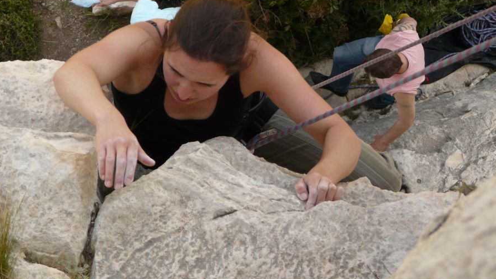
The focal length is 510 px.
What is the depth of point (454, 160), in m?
3.56
